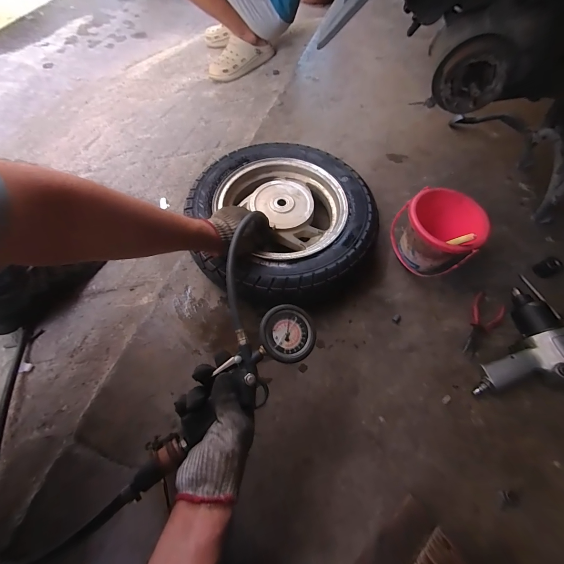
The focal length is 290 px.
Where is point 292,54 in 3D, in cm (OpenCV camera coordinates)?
(4.1, -90.1, 114.7)

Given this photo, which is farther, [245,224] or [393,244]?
[393,244]

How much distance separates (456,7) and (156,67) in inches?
51.46

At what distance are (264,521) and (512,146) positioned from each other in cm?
117.8

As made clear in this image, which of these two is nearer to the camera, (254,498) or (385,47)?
(254,498)

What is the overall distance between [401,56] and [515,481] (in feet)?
4.453

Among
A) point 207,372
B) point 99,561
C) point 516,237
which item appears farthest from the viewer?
point 516,237

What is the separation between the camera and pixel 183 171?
0.815 metres

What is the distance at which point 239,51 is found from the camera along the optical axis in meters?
1.100

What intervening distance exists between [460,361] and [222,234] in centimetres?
51.3

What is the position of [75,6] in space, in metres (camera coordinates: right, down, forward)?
(-1.366, -1.819, 1.910)

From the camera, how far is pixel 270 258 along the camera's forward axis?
1.815 ft

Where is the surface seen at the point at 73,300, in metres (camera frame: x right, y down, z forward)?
(-0.463, 0.041, 0.641)

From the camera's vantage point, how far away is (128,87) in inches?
50.43

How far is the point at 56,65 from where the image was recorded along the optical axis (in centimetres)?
152.0

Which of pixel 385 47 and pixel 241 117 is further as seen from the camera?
pixel 385 47

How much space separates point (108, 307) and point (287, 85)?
940mm

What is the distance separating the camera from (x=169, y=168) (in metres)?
0.840

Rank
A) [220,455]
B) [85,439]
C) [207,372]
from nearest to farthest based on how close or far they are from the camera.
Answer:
[220,455] < [207,372] < [85,439]

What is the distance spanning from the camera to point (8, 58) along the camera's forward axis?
5.152 feet

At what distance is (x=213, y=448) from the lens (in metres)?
0.303

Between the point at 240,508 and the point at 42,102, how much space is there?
5.949 ft

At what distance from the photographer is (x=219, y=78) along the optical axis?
110.1 centimetres
